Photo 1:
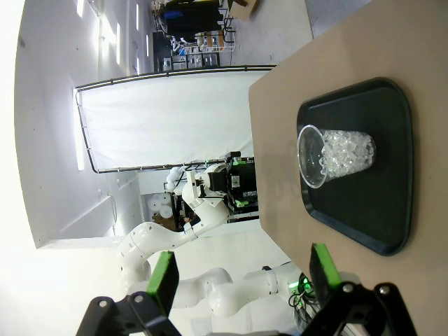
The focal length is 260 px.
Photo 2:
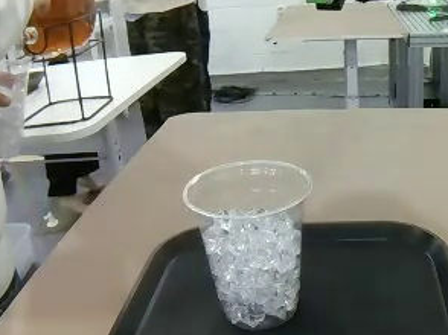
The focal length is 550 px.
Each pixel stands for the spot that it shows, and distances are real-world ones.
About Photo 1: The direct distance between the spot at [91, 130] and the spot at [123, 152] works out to 1.2 feet.
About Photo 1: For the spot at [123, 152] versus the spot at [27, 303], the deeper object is the spot at [123, 152].
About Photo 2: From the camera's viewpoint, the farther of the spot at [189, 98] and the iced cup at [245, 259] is the spot at [189, 98].
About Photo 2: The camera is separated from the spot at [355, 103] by 8.2 feet.
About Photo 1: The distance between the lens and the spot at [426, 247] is 0.8 feet.
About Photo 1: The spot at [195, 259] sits 4.2 feet from the camera.
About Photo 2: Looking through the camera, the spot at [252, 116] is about 2.9 feet away.
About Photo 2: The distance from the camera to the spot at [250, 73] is 14.0 feet.
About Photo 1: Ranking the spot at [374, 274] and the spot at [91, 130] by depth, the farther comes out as the spot at [91, 130].
